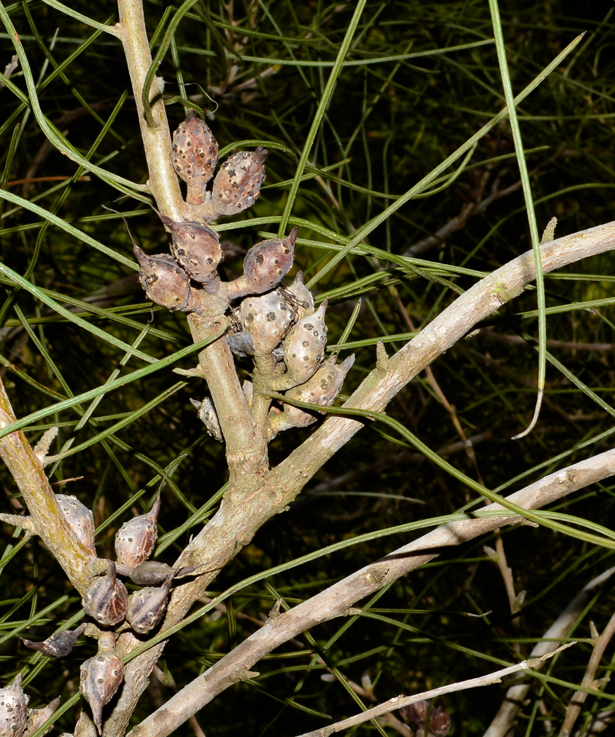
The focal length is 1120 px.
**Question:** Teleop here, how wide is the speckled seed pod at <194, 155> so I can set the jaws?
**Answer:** 0.9 centimeters

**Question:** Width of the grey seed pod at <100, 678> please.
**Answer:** 0.9 centimeters

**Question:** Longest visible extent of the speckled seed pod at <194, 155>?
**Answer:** 1.9 centimeters

